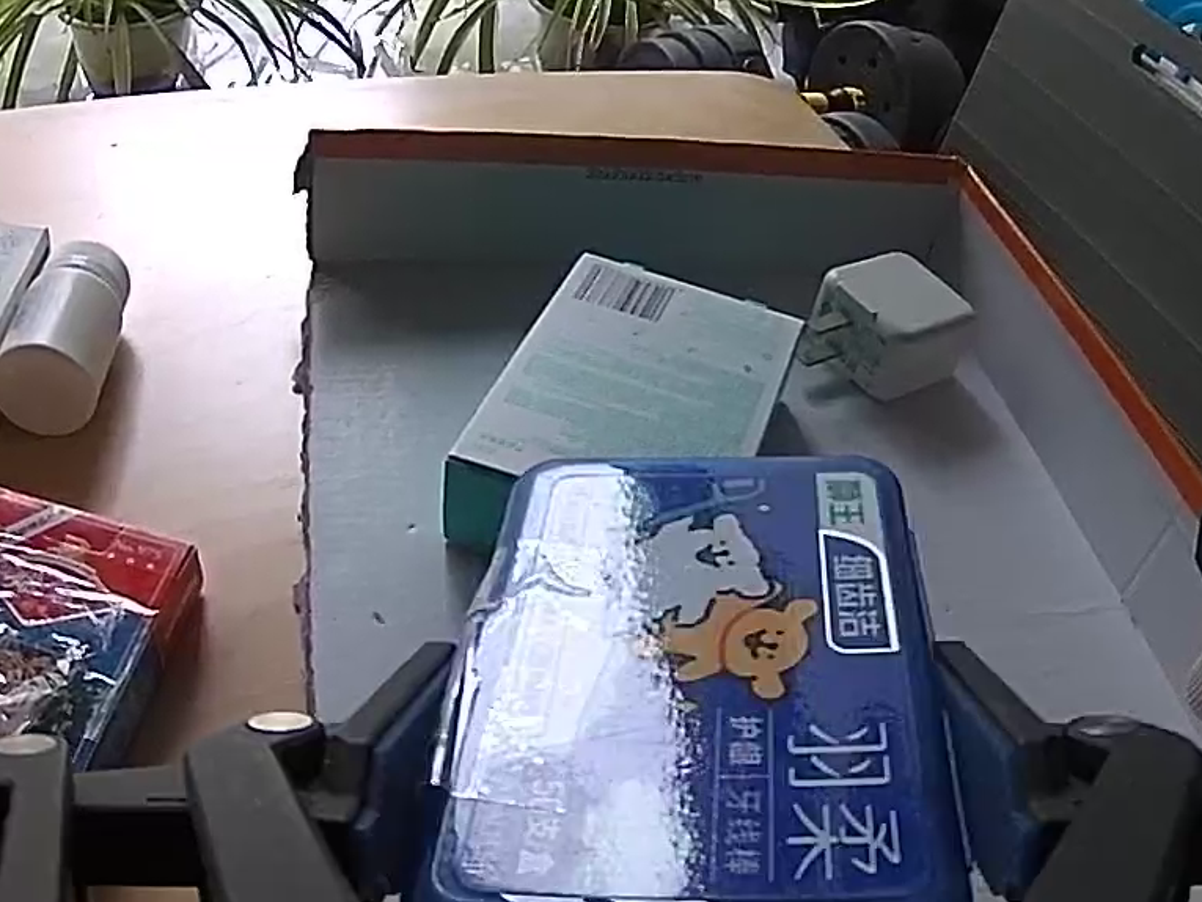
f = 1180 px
Operator: Suppose the white charger plug and the white bottle at x=66, y=351 swapped spots. In the image, which side of the white bottle at x=66, y=351 would the white charger plug then be on: right or left?
Robot: Left
Operator: Would cropping away the right half of the photo leave the white charger plug in it?
Robot: No
Operator: In a top-bottom mirrored copy of this photo, which side shows the shallow orange-rimmed box at x=1078, y=363, left or right?
Robot: Right
